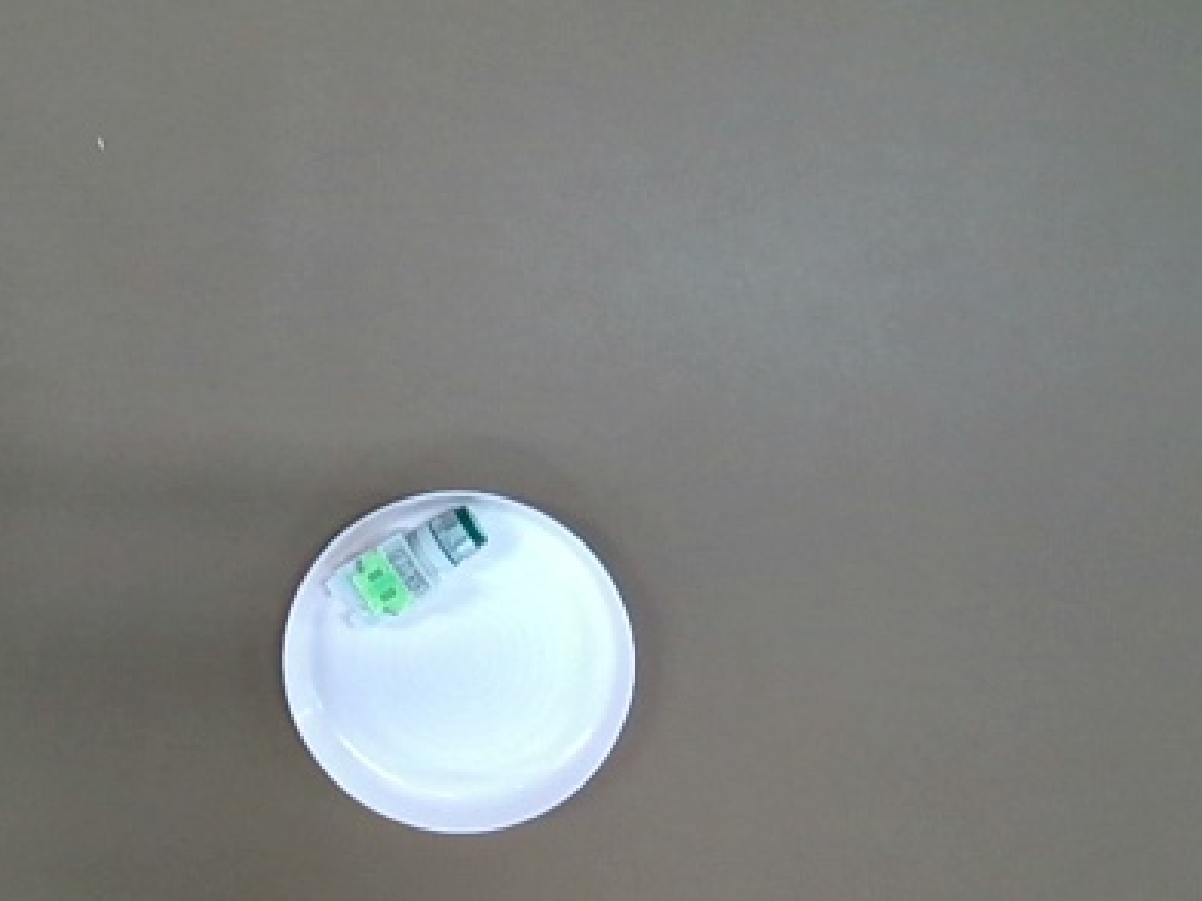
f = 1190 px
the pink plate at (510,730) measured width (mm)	185
